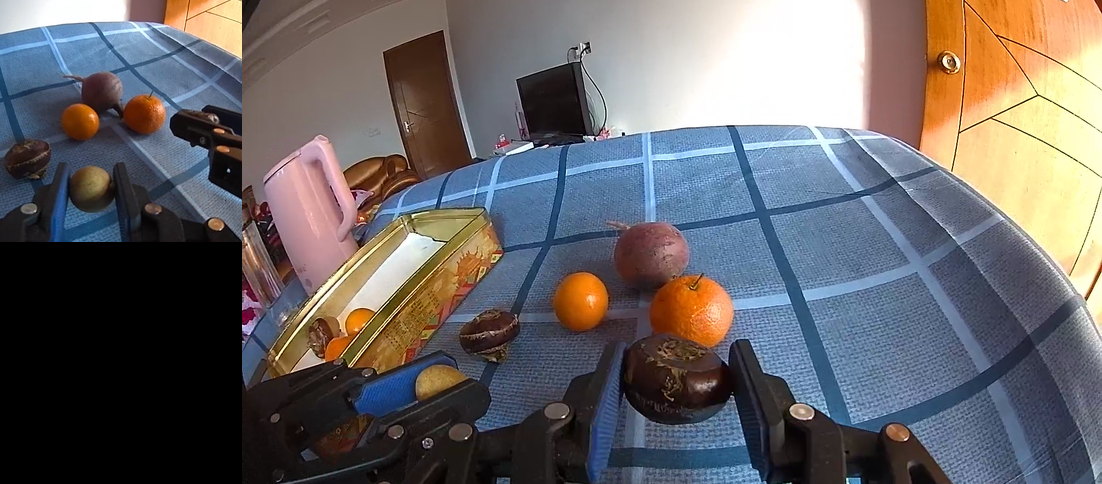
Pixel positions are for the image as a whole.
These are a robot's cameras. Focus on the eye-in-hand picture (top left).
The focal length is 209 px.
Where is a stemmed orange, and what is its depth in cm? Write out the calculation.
Pixel: (144, 114)
Edge pixels: (125, 124), (162, 104)
Span in pixels = sqrt((162 - 125)**2 + (124 - 104)**2) = 42 px
Actual span ~ 4.7 cm
Depth = focal length * actual span / span in pixels = 209 * 4.7 / 42 = 23.4 cm
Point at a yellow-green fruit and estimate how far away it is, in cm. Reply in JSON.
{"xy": [92, 189], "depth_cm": 9.9}
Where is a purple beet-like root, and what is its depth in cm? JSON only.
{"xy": [102, 92], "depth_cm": 23.9}
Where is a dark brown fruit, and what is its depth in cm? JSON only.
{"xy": [28, 159], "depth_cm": 15.8}
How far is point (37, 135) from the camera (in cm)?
22.3
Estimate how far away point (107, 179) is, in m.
0.10
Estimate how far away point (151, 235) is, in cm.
6.7
